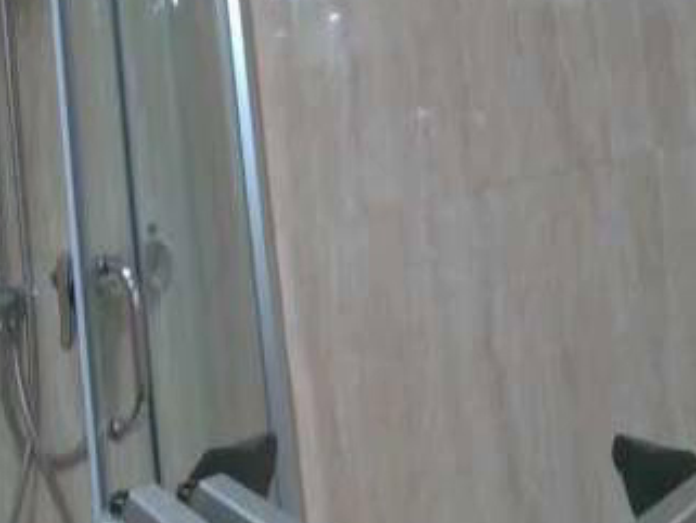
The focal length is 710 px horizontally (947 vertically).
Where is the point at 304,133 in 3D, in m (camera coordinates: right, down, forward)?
(-0.070, -0.167, 1.224)

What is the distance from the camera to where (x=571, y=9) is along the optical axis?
3.660ft

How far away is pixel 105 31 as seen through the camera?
865mm

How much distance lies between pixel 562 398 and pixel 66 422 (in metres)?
0.866

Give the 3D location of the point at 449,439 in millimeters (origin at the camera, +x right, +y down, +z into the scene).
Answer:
(171, 217, 1160)

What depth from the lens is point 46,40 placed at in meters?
1.321

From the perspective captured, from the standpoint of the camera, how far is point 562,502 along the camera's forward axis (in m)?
1.114

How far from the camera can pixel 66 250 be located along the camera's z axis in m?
1.312

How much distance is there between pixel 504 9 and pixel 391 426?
1.805 feet

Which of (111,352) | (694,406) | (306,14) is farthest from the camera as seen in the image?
(306,14)

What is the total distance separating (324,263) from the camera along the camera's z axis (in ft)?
3.986

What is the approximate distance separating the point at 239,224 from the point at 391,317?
0.920 feet

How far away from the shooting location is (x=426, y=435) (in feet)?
3.839

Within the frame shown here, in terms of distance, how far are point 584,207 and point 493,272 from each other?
16.6 centimetres

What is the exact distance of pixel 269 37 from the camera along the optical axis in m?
1.239

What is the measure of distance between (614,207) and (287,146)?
55.3 cm

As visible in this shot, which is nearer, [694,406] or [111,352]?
[111,352]

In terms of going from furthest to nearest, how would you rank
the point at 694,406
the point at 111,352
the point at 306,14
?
the point at 306,14, the point at 694,406, the point at 111,352

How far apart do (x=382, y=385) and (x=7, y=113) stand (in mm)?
784

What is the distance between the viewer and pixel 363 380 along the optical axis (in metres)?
1.197

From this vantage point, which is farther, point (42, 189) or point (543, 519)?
point (42, 189)

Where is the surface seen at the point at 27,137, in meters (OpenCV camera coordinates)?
(-0.581, -0.172, 1.343)
